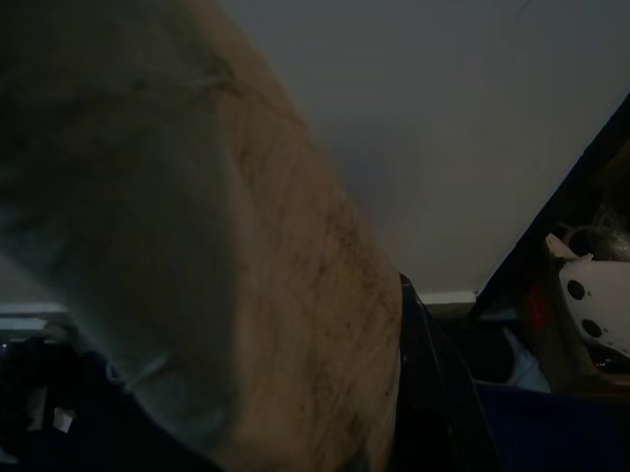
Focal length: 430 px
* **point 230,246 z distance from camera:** 6.1 cm
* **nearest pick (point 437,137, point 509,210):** point 437,137
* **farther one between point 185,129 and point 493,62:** point 493,62
